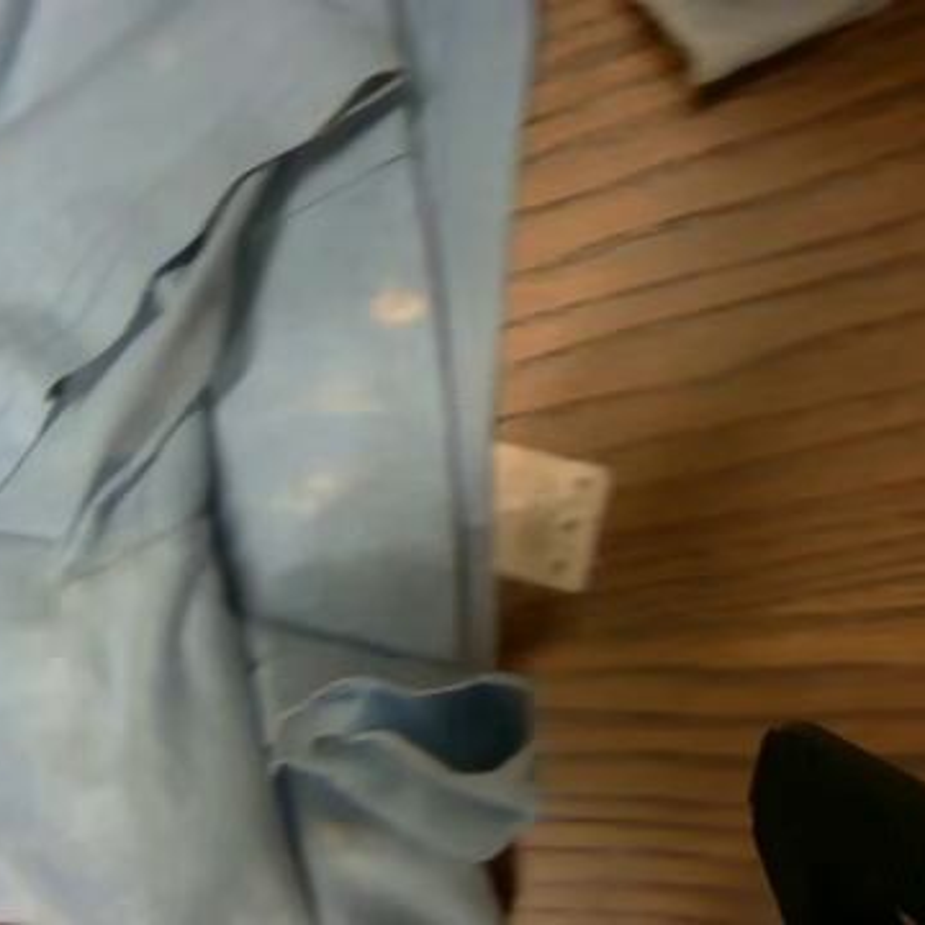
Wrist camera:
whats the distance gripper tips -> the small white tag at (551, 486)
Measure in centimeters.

8.8 centimeters

